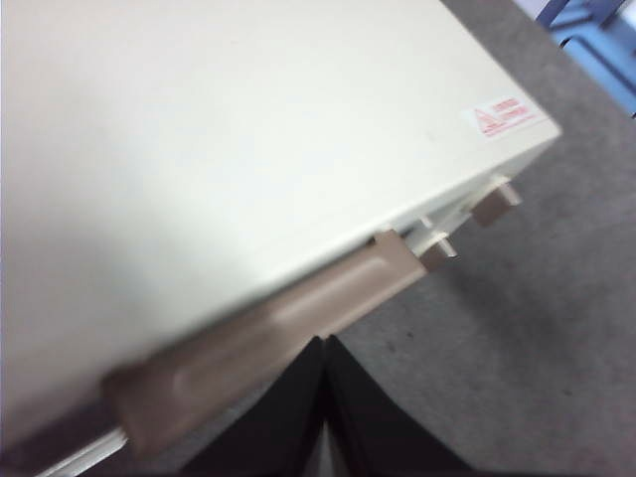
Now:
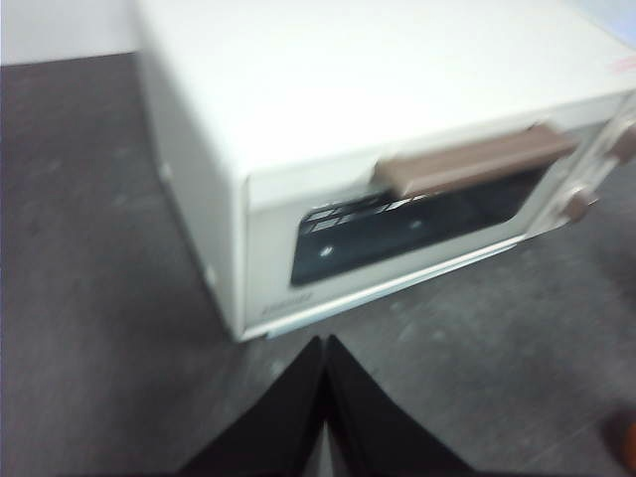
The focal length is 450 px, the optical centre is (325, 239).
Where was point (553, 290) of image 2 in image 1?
[408, 333]
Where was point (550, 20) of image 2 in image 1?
[411, 44]
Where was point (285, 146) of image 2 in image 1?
out of view
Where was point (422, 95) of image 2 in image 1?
[199, 228]
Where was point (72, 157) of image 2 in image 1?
out of view
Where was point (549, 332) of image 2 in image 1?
[400, 390]
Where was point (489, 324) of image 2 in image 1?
hidden
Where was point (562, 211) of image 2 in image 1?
[420, 257]
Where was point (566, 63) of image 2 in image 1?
[422, 129]
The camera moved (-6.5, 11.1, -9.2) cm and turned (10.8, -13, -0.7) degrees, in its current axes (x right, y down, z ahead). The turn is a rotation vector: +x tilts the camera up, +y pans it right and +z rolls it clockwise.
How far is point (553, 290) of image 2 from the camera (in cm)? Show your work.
Match in image 1: (408, 333)
Lens distortion: small
Corrected for the turn = (408, 333) rotated by (-10.8, 13, 0.7) degrees = (528, 439)
Parallax in y = 439 − 290 = 149 px
Pixels from centre = 439 − 239 = 200 px
Depth = (focal length × move down − pixels from centre × move ahead) ÷ parallax = (450 × 11.1 − 200 × (-9.2)) ÷ 149 = (4995 − (-1840)) ÷ 149 = 6835 ÷ 149 = 45.9 cm
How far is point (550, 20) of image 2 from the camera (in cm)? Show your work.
Match in image 1: (411, 44)
Lens distortion: small
Corrected for the turn = (411, 44) rotated by (-10.8, 13, 0.7) degrees = (517, 130)
Parallax in y = 130 − 20 = 110 px
Pixels from centre = 130 − 239 = -109 px
Depth = (focal length × move down − pixels from centre × move ahead) ÷ parallax = (450 × 11.1 − (-109) × (-9.2)) ÷ 110 = (4995 − 1002.8) ÷ 110 = 3992.2 ÷ 110 = 36.3 cm
